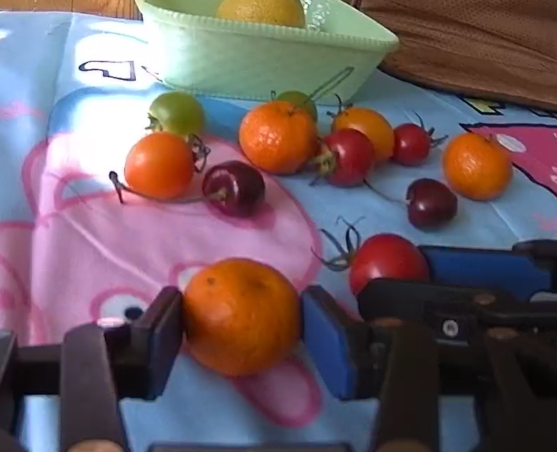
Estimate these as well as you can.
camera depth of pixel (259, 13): 35.5 cm
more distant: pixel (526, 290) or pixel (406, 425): pixel (526, 290)
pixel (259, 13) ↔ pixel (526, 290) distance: 27.2 cm
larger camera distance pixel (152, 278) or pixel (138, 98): pixel (138, 98)
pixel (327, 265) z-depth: 21.7 cm
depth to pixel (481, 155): 27.5 cm
